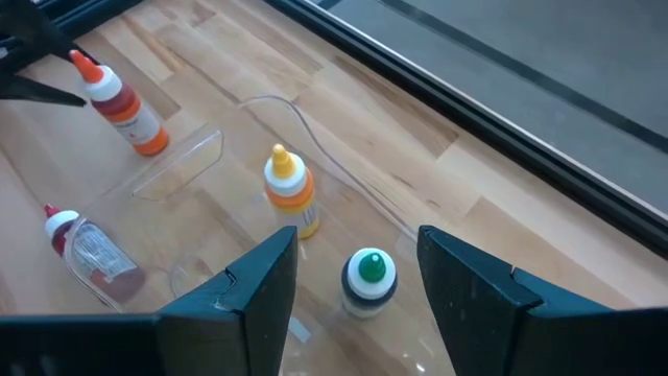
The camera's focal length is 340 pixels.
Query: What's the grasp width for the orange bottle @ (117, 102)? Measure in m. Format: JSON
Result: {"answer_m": 0.033}
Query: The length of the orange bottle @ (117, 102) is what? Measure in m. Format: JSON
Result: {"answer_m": 0.111}
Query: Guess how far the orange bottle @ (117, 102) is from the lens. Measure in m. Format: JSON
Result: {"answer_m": 0.283}
